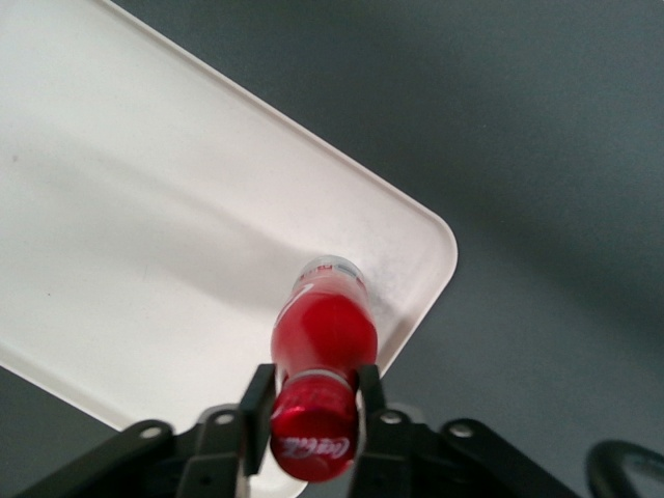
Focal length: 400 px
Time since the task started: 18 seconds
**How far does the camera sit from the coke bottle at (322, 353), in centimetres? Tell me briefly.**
Along the camera's viewing axis, the coke bottle at (322, 353) is 15.2 centimeters out.

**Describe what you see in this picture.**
A red Coca-Cola bottle is between the black fingers of your gripper, above a white tray on a dark grey surface.

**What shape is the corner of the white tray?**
Rounded

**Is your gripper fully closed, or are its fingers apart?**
Its fingers are apart, with a red bottle between them.

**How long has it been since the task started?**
18 seconds

